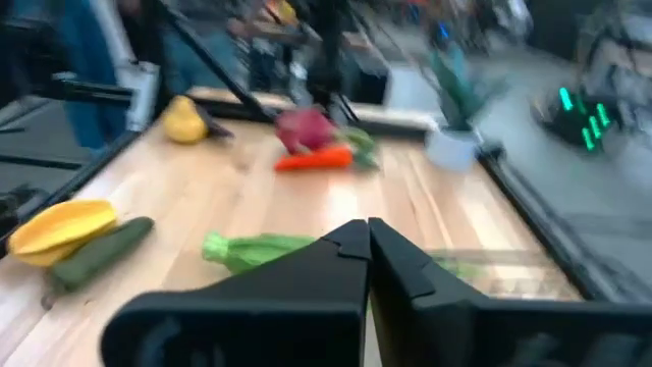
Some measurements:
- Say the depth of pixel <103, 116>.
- 236.6 cm.
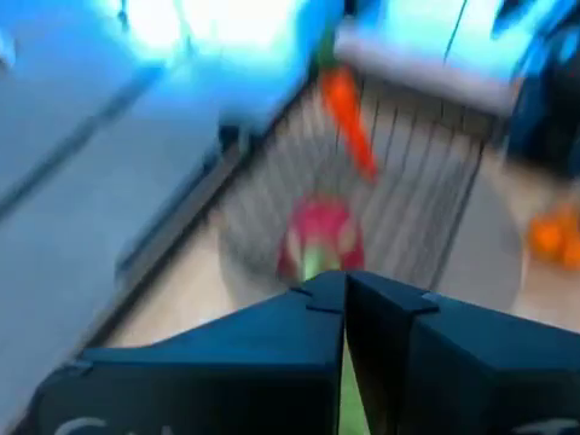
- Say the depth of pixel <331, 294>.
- 8.1 cm.
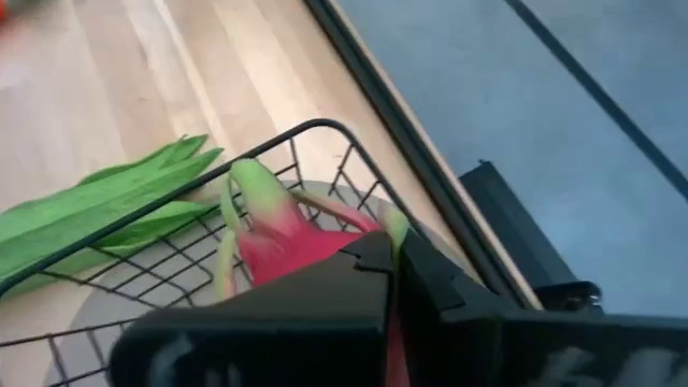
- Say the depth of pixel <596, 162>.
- 129.8 cm.
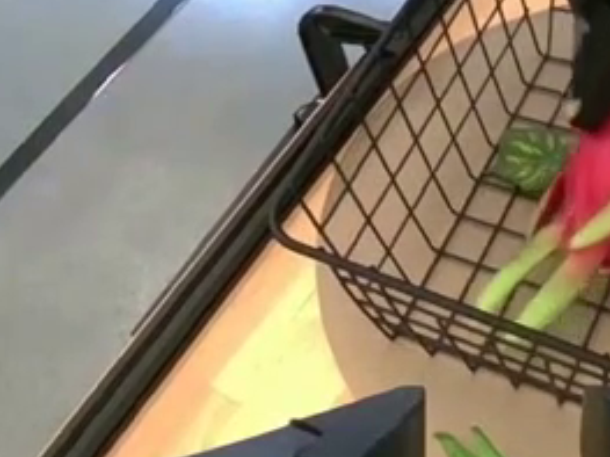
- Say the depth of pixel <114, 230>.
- 166.3 cm.
